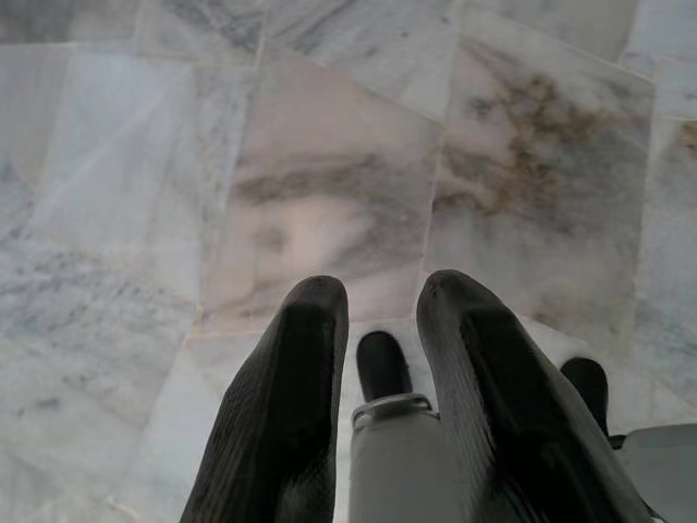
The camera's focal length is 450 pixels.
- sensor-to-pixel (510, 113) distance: 27.9 inches
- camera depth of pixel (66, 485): 26.9 inches
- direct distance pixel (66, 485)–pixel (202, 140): 22.9 inches
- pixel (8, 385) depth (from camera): 27.6 inches
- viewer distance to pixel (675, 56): 28.1 inches
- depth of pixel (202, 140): 28.6 inches
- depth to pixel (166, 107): 28.9 inches
